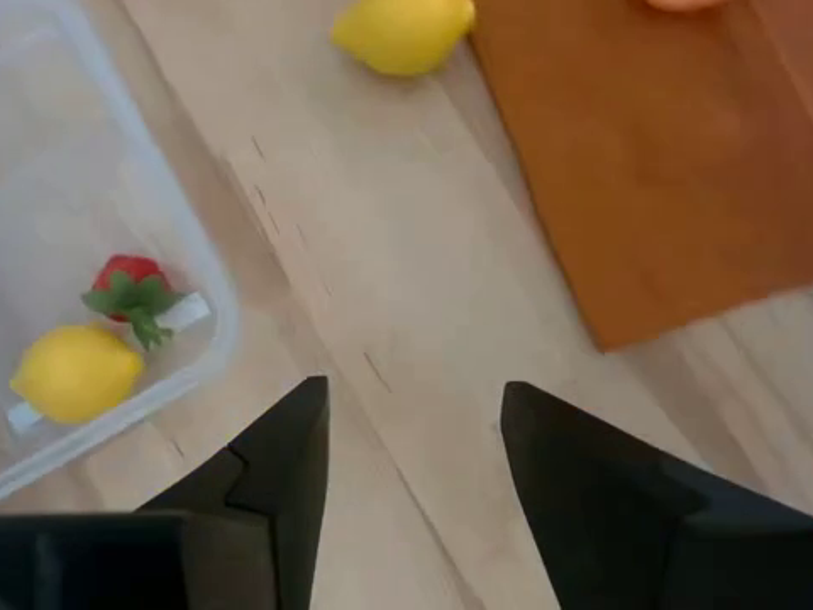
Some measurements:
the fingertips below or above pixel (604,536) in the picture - Above.
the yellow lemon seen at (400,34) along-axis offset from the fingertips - 0.165 m.
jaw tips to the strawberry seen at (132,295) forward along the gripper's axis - 0.129 m.
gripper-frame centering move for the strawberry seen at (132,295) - Left 0.108 m and down 0.022 m.
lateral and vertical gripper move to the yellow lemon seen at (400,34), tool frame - Right 0.008 m and up 0.083 m.
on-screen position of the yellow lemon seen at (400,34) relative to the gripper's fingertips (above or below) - Above.
